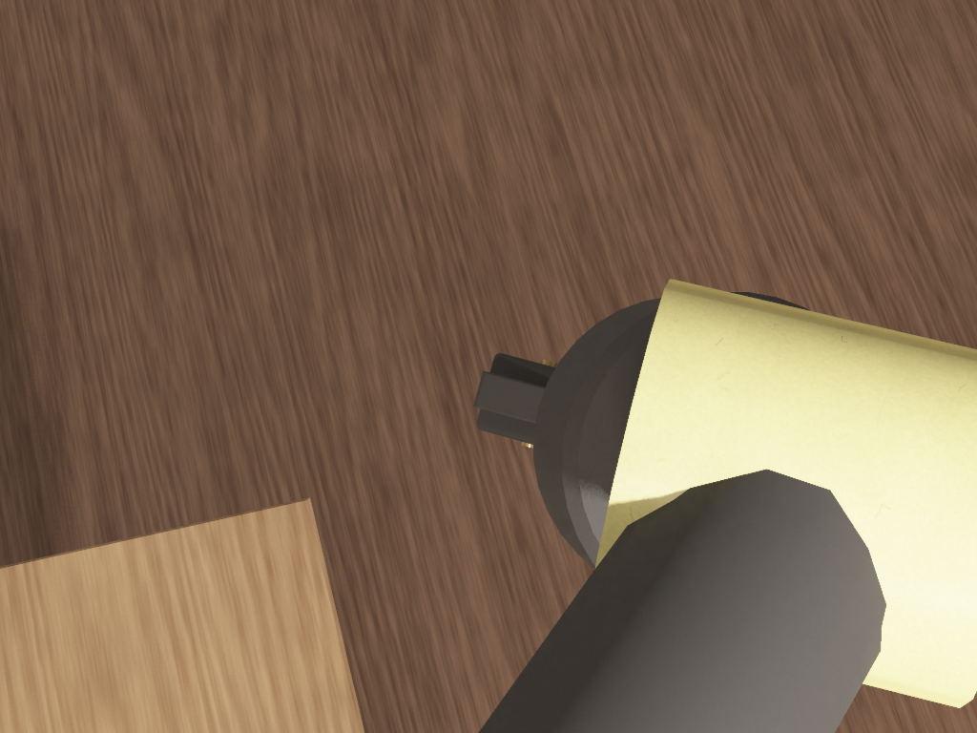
I'd like the distance from the camera to point (467, 389). Reply in plain English. Answer: Looking through the camera, point (467, 389) is about 1.99 meters away.
Looking at this photo, is point (758, 392) farther from the camera than point (845, 728)? Answer yes or no. Answer: no
Please tell me the depth of point (59, 299) as seen from the camera. Reply in plain English. Answer: In this image, the depth of point (59, 299) is roughly 2.03 meters.
From where this photo was taken, how far away is point (201, 669)? Reply in plain English. Answer: The scene depth at point (201, 669) is 0.96 meters.
What distance is point (523, 722) from the camera at? Reply in plain English. Answer: Along the camera's viewing axis, point (523, 722) is 0.30 meters out.
From the camera, how far is point (123, 461)? Reply in plain English. Answer: From the viewpoint of this photo, point (123, 461) is 1.95 meters away.
